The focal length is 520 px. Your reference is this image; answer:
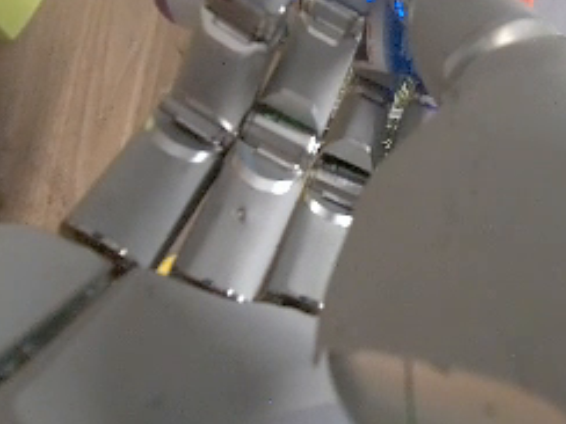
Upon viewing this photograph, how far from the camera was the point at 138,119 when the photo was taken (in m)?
0.279

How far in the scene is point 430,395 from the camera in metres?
0.052

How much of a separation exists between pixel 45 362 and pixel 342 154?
7.2 centimetres

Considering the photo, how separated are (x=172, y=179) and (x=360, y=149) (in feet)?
0.141

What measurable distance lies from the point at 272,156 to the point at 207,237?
0.062 feet

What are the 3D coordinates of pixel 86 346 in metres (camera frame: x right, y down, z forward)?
(-0.022, 0.014, 0.069)

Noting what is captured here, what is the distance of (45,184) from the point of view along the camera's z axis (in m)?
0.221

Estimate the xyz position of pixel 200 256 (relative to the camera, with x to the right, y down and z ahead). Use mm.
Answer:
(-14, 7, 100)

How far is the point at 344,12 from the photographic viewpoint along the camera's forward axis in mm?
105

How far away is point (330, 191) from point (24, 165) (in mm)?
136

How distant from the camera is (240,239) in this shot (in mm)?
102

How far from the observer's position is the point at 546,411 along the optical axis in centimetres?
4.4

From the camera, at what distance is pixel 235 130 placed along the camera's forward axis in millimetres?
106

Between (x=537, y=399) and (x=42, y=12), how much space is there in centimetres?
20.3

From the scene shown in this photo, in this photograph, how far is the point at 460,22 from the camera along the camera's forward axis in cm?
7.9

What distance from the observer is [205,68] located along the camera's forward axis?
10.4cm

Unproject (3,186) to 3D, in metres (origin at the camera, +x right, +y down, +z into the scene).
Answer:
(-0.091, -0.009, 0.201)
